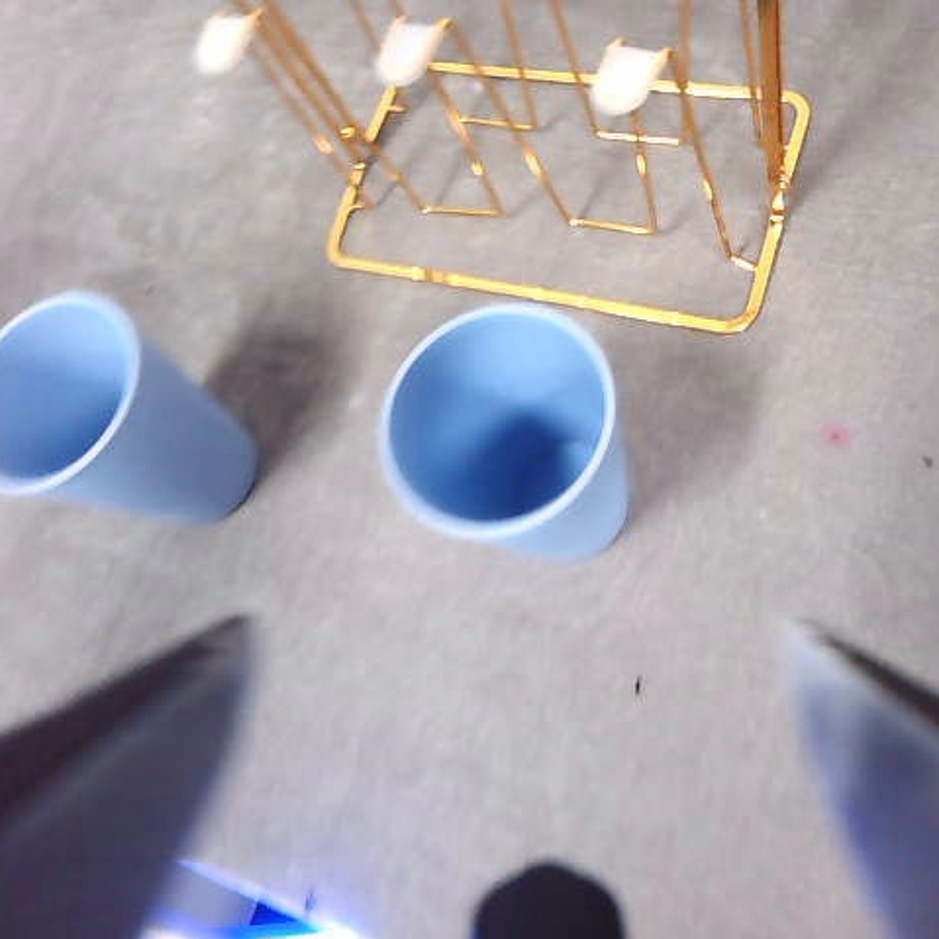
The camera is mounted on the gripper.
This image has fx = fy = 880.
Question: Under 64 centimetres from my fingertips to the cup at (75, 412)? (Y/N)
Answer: Y

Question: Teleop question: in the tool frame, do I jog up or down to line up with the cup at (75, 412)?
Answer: down

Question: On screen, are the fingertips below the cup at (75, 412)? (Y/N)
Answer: Y

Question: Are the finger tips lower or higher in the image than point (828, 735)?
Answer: higher

